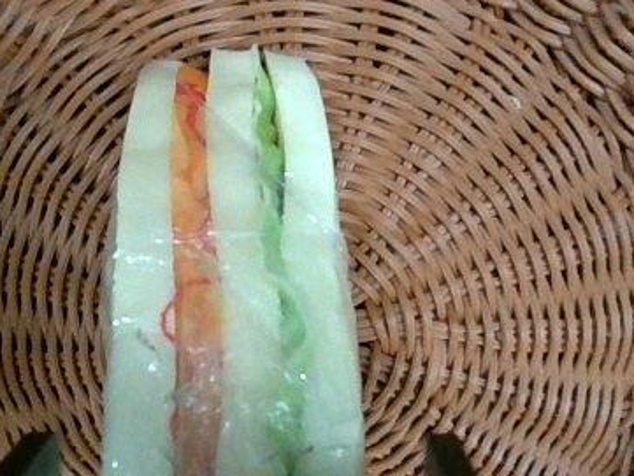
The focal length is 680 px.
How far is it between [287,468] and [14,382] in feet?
0.405

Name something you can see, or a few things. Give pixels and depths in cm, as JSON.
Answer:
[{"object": "sandwich", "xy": [227, 382], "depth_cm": 12.8}, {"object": "woven basket", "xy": [575, 153], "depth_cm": 20.1}]

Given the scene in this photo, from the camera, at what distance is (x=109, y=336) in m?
0.134

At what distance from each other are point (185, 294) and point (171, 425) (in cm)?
2.6

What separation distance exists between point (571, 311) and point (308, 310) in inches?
4.02

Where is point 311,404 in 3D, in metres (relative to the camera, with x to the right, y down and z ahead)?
(-0.001, 0.032, 0.131)

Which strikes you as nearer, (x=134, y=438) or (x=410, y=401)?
(x=134, y=438)

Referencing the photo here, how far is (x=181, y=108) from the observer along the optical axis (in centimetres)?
16.3

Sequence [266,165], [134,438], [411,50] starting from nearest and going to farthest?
[134,438], [266,165], [411,50]

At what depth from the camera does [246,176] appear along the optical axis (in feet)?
0.501

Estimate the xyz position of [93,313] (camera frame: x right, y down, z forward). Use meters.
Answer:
(-0.069, 0.023, 0.209)

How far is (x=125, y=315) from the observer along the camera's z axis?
134 mm

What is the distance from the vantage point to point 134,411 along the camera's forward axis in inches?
4.95

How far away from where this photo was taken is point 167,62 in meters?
0.182

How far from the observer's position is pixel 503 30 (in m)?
0.197

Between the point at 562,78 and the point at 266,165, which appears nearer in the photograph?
the point at 266,165

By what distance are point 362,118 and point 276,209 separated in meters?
0.063

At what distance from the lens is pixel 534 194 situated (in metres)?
0.202
